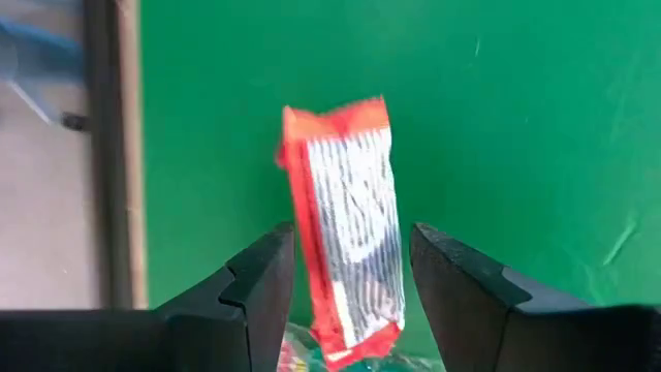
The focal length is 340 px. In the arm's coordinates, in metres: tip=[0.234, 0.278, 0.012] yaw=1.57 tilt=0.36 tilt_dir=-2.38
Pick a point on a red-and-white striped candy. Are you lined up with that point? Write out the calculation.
Red-and-white striped candy: at (346, 243)
Going straight down, the gripper lands at: (361, 241)
Gap right in the picture ≈ -0.004 m
Gap up in the picture ≈ 0.000 m
Picture right, in the arm's axes = (cos(yaw), sin(yaw)) = (cos(1.57), sin(1.57)) = (0.001, 1.000)
Picture up, in the arm's axes = (-sin(yaw), cos(yaw)) = (-1.000, 0.001)
Move = gap right × picture right + gap up × picture up = -0.004 × (0.001, 1.000) + 0.000 × (-1.000, 0.001) = (0.000, -0.004) m
Goal = tip + move = (0.234, 0.278) + (0.000, -0.004) = (0.234, 0.274) m
Length of the move = √(0.000² + (-0.004)²) = 0.004 m
Lined up (within 0.02 m)? 0.004 < 0.02, so yes
